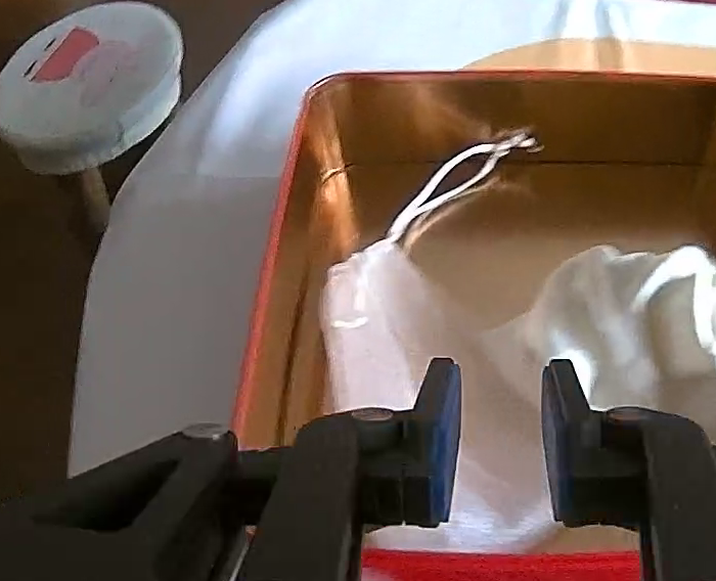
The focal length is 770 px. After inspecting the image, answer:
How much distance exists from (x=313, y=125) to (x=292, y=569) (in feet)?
0.801

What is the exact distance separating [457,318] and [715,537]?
0.731 ft

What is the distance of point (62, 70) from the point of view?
3.018 ft

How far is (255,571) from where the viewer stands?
0.232 ft

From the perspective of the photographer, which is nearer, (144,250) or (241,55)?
(144,250)

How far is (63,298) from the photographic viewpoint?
1003mm

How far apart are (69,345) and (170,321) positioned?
2.336ft

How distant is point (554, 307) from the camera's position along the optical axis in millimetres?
240

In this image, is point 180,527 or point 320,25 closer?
point 180,527

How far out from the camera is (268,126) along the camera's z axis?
0.376 metres

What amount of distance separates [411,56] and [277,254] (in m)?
0.184

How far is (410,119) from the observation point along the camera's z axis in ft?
1.015

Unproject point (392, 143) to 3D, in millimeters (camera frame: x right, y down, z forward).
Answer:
(14, -62, 322)

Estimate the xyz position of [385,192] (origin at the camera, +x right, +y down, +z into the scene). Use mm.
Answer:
(12, -42, 331)

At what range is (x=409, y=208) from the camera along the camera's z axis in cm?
30.8

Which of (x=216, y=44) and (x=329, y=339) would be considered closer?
(x=329, y=339)

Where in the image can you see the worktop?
[714,26]

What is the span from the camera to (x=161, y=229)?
13.80 inches
